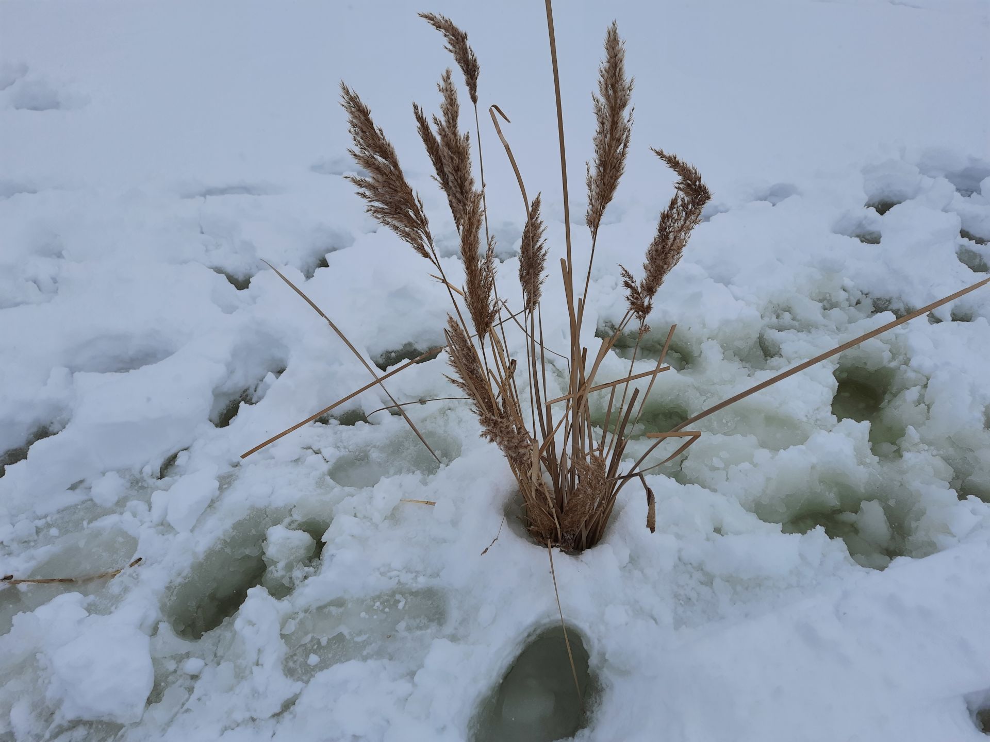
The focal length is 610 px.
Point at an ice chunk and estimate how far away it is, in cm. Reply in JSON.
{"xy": [102, 673], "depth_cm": 64.7}
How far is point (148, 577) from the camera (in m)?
0.75
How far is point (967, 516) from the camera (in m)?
0.76
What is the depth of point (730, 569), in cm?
73.6
